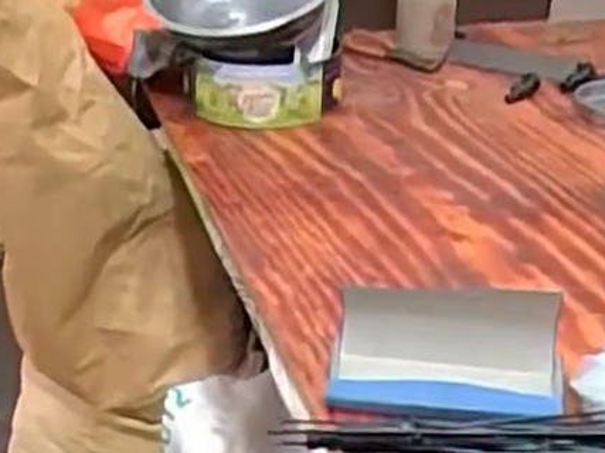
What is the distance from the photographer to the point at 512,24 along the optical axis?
5.609ft

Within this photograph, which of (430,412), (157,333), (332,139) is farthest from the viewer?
(157,333)

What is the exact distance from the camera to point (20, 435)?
1.58 metres

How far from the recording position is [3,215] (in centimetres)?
127.2

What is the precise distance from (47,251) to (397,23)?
646mm

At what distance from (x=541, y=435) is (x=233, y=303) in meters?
0.91

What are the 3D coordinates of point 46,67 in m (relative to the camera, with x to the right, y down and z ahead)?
(-0.311, -0.194, 1.272)

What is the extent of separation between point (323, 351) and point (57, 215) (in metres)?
0.55

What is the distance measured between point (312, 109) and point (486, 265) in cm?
42.5

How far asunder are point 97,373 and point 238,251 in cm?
50.2

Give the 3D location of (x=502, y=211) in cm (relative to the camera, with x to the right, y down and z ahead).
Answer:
(20.0, -1.5, 100.9)

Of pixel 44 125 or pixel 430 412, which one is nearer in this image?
pixel 430 412

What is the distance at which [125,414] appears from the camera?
4.597 ft

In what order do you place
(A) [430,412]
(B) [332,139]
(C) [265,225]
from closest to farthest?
1. (A) [430,412]
2. (C) [265,225]
3. (B) [332,139]

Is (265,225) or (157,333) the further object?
(157,333)

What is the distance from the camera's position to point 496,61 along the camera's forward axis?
4.874 ft

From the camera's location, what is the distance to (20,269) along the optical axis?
1.34 meters

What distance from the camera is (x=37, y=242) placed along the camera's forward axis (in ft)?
4.17

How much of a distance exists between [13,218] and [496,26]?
0.87 metres

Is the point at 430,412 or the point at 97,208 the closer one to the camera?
the point at 430,412

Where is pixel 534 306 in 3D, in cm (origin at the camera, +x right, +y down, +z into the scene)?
(17.1, 5.9, 73.5)

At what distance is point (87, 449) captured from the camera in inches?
58.43

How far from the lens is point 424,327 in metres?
0.79
